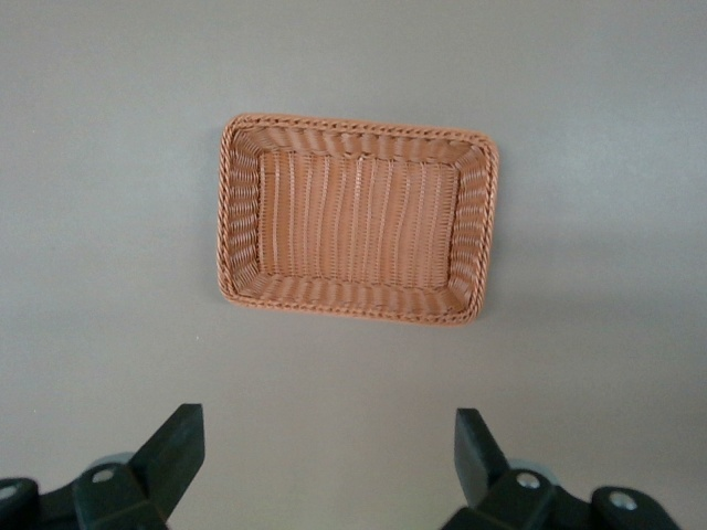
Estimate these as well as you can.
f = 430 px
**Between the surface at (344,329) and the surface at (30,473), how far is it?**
56.3 cm.

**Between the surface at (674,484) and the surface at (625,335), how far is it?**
25.0 cm.

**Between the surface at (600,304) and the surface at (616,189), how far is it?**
16.1 cm.

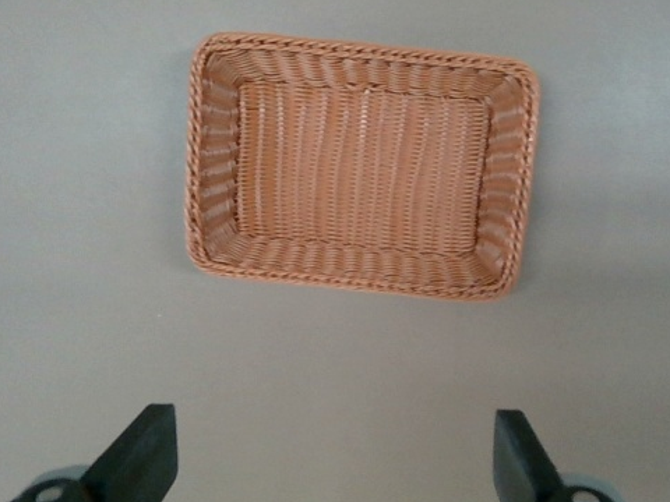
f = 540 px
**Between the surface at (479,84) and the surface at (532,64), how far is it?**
7.4 cm.

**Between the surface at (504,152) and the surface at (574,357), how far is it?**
26.1 cm.

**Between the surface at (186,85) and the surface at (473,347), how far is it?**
44.1 cm.

